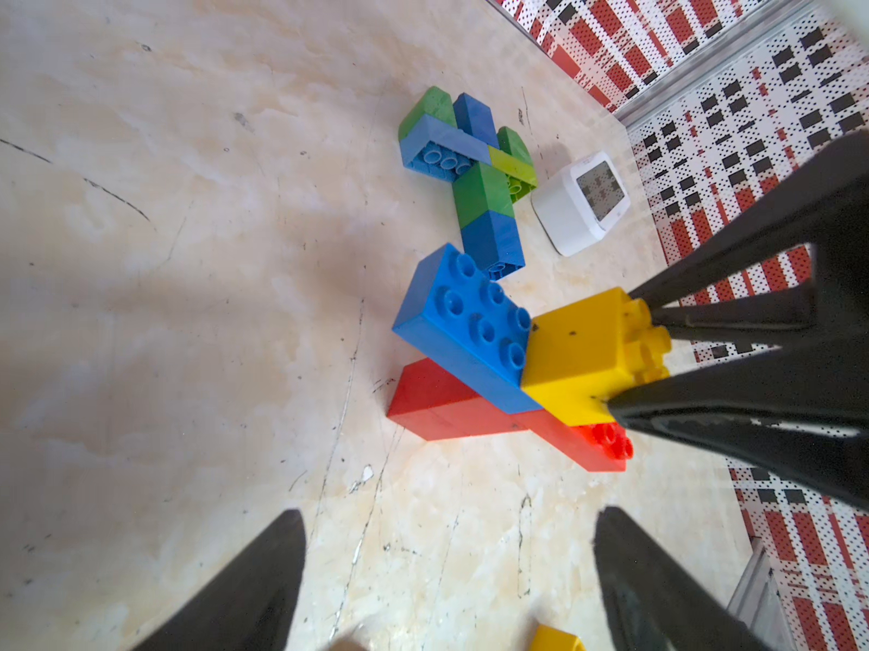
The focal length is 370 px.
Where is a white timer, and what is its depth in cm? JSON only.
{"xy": [580, 202], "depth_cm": 35.0}
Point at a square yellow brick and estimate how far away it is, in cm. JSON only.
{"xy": [598, 349], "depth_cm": 11.9}
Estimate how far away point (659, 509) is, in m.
0.387
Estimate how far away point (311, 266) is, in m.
0.200
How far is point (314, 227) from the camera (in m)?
0.207
